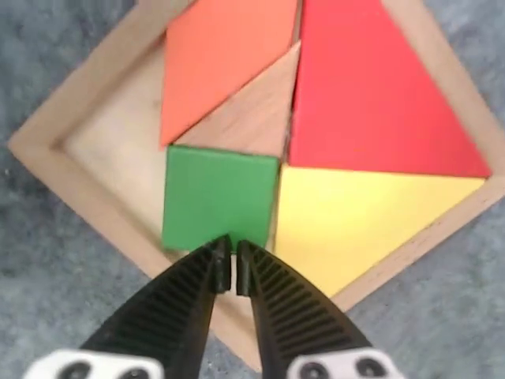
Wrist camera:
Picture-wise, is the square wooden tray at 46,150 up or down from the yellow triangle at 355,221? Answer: Up.
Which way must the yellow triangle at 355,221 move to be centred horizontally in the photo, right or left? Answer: Left.
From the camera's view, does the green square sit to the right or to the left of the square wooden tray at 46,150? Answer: Right.
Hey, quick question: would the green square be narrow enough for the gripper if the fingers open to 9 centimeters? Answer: Yes.
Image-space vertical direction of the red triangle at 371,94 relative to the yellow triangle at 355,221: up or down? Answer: Up.
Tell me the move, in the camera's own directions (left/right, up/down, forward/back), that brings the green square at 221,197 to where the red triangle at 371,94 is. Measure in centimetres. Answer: Right: 4.6 centimeters, up: 3.2 centimeters and back: 0.7 centimeters.
